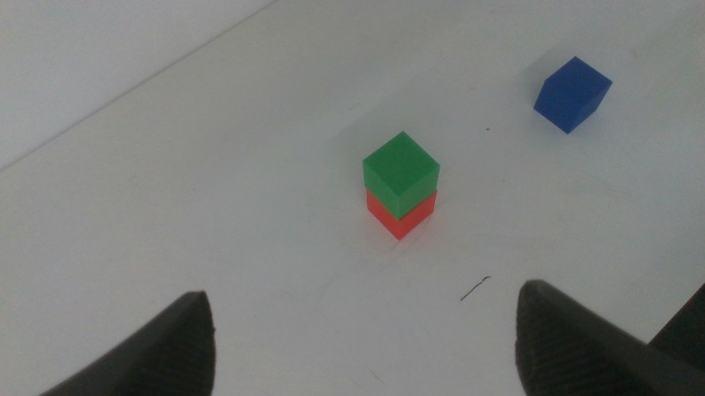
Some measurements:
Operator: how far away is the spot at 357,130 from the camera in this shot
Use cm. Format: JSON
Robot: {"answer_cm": 58.9}
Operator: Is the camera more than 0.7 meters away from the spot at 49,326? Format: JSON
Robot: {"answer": false}
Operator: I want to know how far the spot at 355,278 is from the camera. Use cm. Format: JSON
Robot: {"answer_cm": 50.2}
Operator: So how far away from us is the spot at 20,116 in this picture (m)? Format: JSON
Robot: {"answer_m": 0.560}
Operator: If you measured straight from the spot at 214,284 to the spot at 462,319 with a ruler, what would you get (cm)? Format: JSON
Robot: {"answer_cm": 25.0}
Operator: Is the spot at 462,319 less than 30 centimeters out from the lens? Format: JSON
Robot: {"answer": false}
